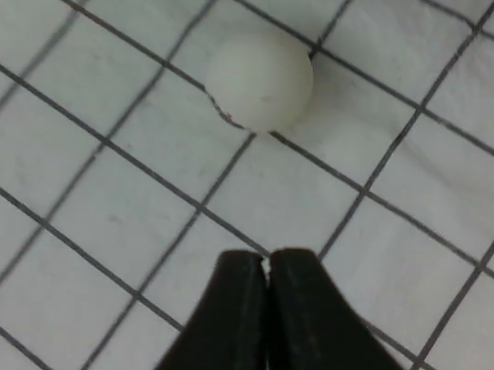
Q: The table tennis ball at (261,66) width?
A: approx. 1.7 in
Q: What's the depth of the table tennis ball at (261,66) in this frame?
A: approx. 13.0 in
